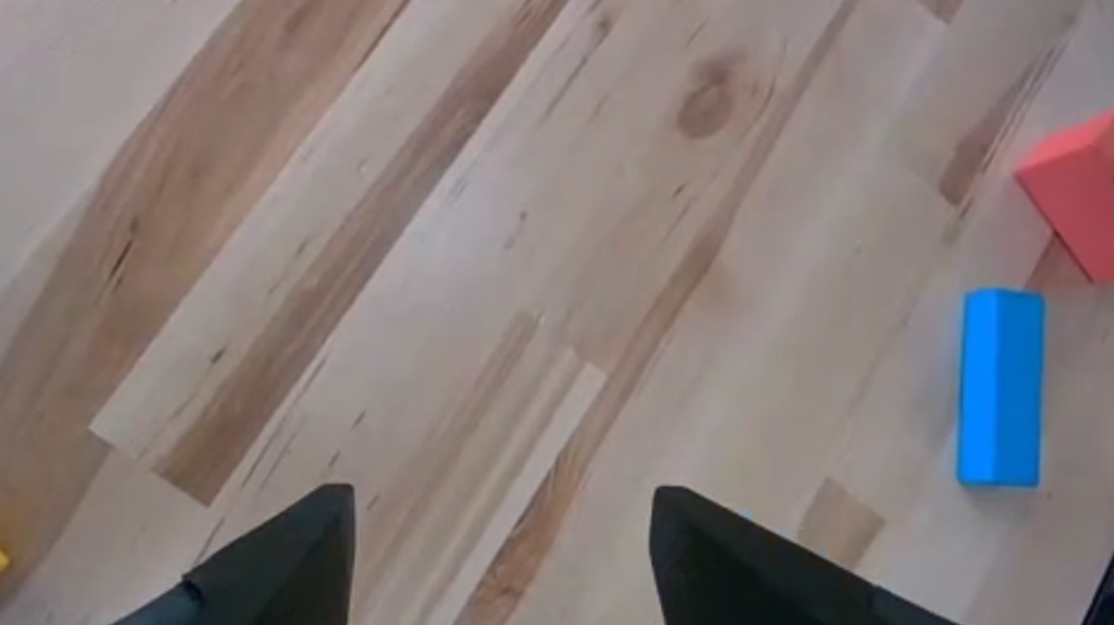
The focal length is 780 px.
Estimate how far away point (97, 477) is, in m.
0.241
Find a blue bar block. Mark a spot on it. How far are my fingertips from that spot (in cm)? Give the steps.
Where the fingertips would meet: pixel (518, 526), depth ~ 11.0 cm
Blue bar block: pixel (1002, 312), depth ~ 29.7 cm
Ahead = object depth - fingertip depth = 29.7 - 11.0 = 18.7 cm
Right of the fingertips ~ 20.5 cm
Down from the fingertips ~ -4.9 cm
Straight-line distance = sqrt(ahead**2 + right**2 + down**2) = sqrt(18.7**2 + 20.5**2 + (-4.9)**2) = 28.2 cm
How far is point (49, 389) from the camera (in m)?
0.239
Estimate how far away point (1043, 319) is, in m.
0.301
